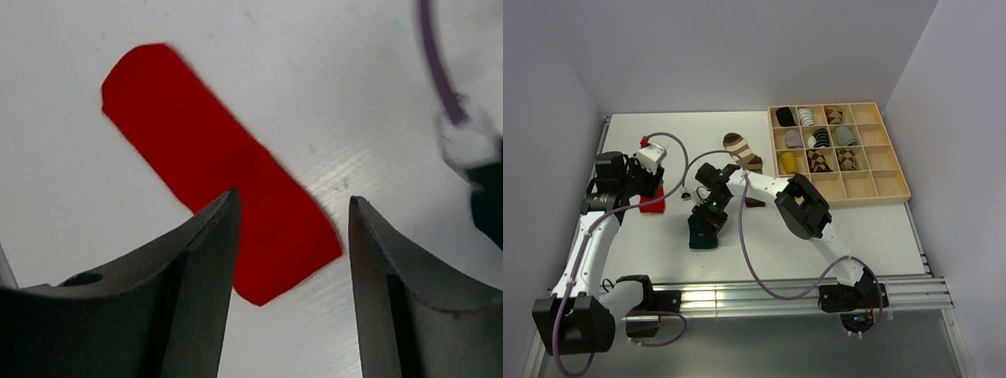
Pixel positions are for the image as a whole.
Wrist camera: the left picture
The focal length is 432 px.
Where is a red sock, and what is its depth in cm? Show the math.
Pixel: (209, 161)
Edges: (176, 197), (254, 139)
Size in the image = sqrt((254 - 176)**2 + (197 - 139)**2) = 97 px
True size ~ 8.0 cm
Depth = focal length * true size / size in the image = 432 * 8.0 / 97 = 35.6 cm
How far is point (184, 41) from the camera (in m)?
0.36
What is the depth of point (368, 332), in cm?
9.9
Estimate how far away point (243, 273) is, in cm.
30.8
